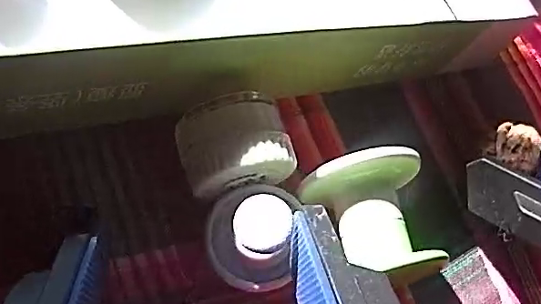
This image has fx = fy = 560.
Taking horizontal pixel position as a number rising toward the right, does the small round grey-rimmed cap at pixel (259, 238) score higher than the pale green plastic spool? no
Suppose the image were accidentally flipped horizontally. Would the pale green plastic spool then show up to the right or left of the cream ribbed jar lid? left
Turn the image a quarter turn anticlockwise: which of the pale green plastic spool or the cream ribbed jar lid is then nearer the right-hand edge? the pale green plastic spool
